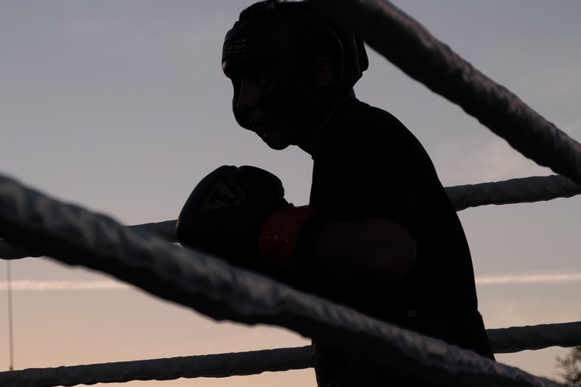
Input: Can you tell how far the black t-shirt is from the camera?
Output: 4.22 m
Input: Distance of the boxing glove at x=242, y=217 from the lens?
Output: 4.21 m
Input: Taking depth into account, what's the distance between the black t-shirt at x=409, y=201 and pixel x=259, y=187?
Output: 0.33 m
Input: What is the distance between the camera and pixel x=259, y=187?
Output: 4.28 m
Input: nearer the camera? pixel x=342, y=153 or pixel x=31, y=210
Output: Pixel x=31, y=210
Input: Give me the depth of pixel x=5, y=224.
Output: 2.75 m
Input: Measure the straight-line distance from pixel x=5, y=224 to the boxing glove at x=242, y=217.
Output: 1.49 m
